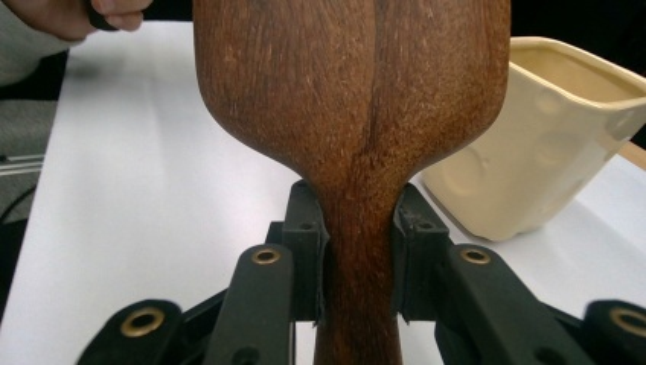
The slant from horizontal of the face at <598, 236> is 0 deg.
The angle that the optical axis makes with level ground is 44 deg.
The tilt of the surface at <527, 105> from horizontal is 89 deg.
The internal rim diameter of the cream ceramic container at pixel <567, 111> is 8.1cm.
